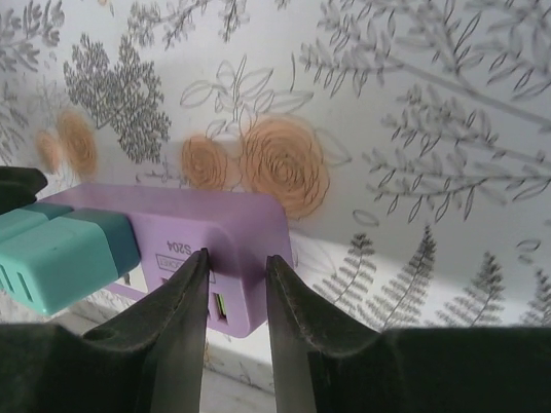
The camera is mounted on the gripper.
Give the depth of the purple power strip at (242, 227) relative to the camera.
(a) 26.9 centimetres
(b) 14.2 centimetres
(b) 14.2 centimetres
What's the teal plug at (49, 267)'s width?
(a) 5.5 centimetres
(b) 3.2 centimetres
(a) 5.5 centimetres
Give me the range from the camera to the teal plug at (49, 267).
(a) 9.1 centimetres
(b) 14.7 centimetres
(b) 14.7 centimetres
